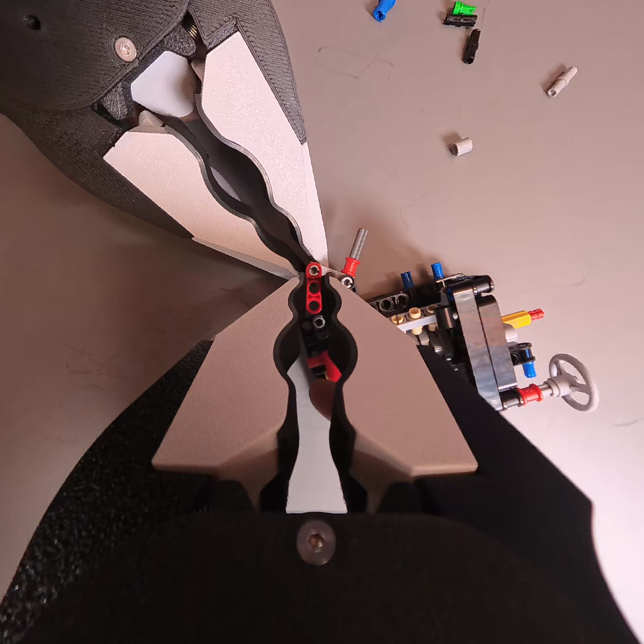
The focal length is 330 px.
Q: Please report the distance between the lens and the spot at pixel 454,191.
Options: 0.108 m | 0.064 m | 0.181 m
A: 0.181 m
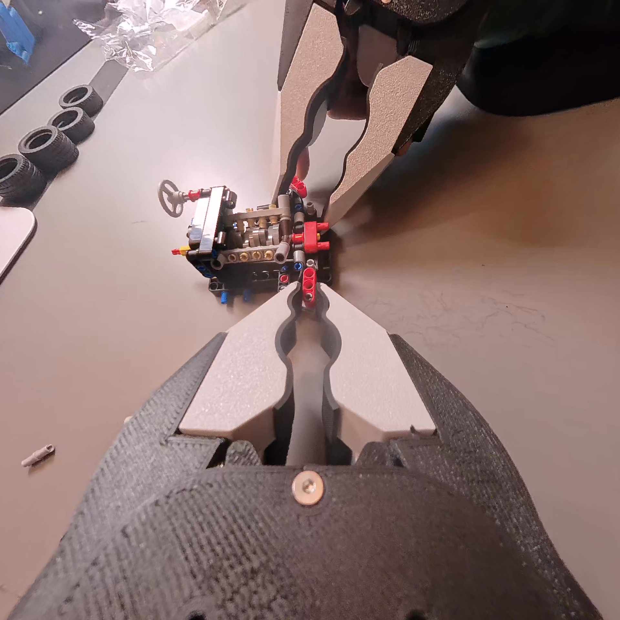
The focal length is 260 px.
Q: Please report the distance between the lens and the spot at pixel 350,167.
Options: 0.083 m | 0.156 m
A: 0.156 m
